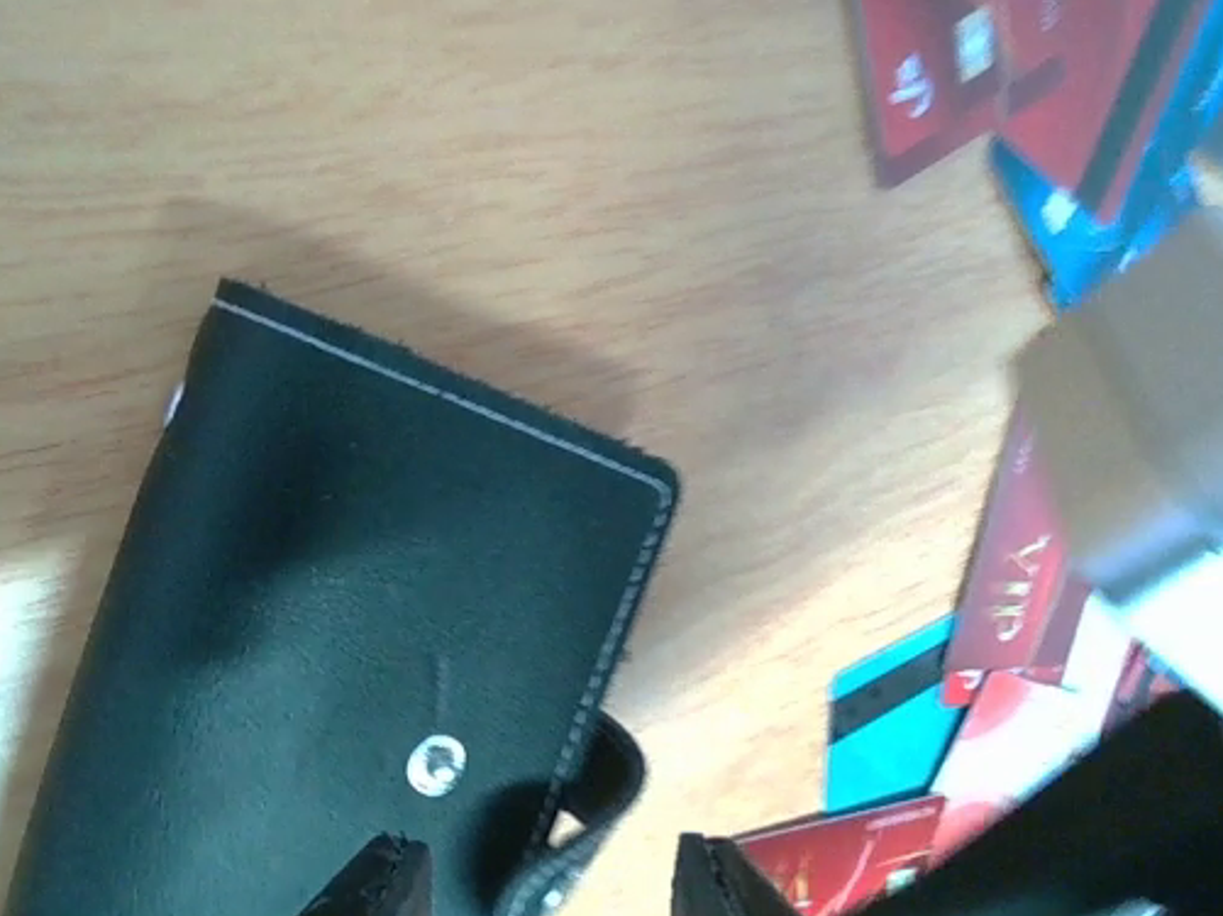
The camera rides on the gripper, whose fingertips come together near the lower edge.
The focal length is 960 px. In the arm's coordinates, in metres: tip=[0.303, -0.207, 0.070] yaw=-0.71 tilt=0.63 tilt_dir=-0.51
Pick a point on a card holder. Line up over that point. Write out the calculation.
Card holder: pixel (384, 567)
Where the gripper would land: (367, 712)
Error right in the image: about 0.004 m
Error up in the image: about 0.020 m
Image right, in the arm's axes = (cos(yaw), sin(yaw)) = (cos(-0.71), sin(-0.71)) = (0.758, -0.652)
Image up, in the arm's axes = (-sin(yaw), cos(yaw)) = (0.652, 0.758)
Move = error right * image right + error up * image up = 0.004 * (0.758, -0.652) + 0.020 * (0.652, 0.758) = (0.016, 0.013) m
Goal = tip + move = (0.303, -0.207) + (0.016, 0.013) = (0.319, -0.194) m
Length of the move = sqrt(0.016^2 + 0.013^2) = 0.021 m
Lined up before the move (within 0.02 m)? 0.021 >= 0.02, so no
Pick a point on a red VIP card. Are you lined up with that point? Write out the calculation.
Red VIP card: pixel (828, 863)
Where the gripper would land: (367, 712)
Error right in the image: about 0.126 m
Error up in the image: about -0.087 m
Image right, in the arm's axes = (cos(yaw), sin(yaw)) = (cos(-0.71), sin(-0.71)) = (0.758, -0.652)
Image up, in the arm's axes = (-sin(yaw), cos(yaw)) = (0.652, 0.758)
Move = error right * image right + error up * image up = 0.126 * (0.758, -0.652) + (-0.087) * (0.652, 0.758) = (0.039, -0.148) m
Goal = tip + move = (0.303, -0.207) + (0.039, -0.148) = (0.342, -0.355) m
Length of the move = sqrt(0.039^2 + (-0.148)^2) = 0.153 m
Lined up (within 0.02 m)? 0.153 >= 0.02, so no
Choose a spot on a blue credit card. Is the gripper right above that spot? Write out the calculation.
Blue credit card: pixel (892, 726)
Where the gripper would land: (367, 712)
Error right in the image: about 0.145 m
Error up in the image: about -0.055 m
Image right, in the arm's axes = (cos(yaw), sin(yaw)) = (cos(-0.71), sin(-0.71)) = (0.758, -0.652)
Image up, in the arm's axes = (-sin(yaw), cos(yaw)) = (0.652, 0.758)
Move = error right * image right + error up * image up = 0.145 * (0.758, -0.652) + (-0.055) * (0.652, 0.758) = (0.074, -0.136) m
Goal = tip + move = (0.303, -0.207) + (0.074, -0.136) = (0.377, -0.343) m
Length of the move = sqrt(0.074^2 + (-0.136)^2) = 0.155 m
Lined up (within 0.02 m)? 0.155 >= 0.02, so no
